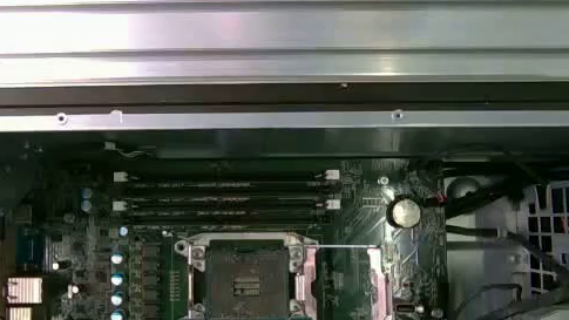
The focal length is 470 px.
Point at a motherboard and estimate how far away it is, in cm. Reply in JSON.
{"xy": [136, 244], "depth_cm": 33.6}
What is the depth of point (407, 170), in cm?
33.6
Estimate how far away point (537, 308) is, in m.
0.257
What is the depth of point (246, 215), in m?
0.334
